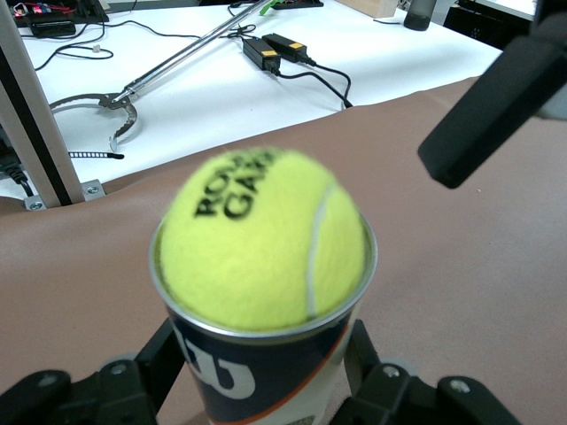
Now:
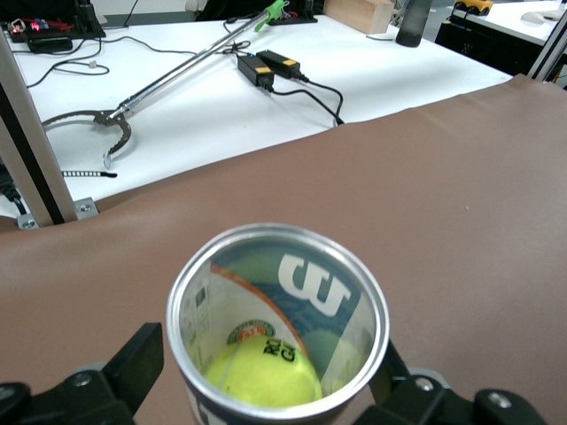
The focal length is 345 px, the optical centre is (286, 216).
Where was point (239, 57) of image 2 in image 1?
[245, 41]
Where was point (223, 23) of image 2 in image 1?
[227, 7]
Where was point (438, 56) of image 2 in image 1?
[448, 39]
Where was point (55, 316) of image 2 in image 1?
[65, 296]
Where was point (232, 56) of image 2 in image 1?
[237, 40]
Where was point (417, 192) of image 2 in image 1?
[428, 175]
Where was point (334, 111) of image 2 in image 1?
[342, 94]
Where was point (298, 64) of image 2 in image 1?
[304, 47]
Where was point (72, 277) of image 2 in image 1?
[80, 258]
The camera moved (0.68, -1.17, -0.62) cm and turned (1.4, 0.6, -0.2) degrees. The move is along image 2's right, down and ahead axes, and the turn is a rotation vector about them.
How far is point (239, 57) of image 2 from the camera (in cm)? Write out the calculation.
In image 1: (245, 41)
Lens distortion: small
With the camera's turn undone = (245, 41) rotated by (-1.4, -0.6, 0.2) degrees = (242, 51)
Shift in y = 51 - 57 = -6 px, too small to triangulate
Depth by eye ≈ 77.9 cm
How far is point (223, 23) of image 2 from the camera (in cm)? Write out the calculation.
In image 1: (227, 7)
Lens distortion: small
With the camera's turn undone = (227, 7) rotated by (-1.4, -0.6, 0.2) degrees = (225, 18)
Shift in y = 18 - 23 = -5 px, too small to triangulate
Depth by eye ≈ 102.4 cm
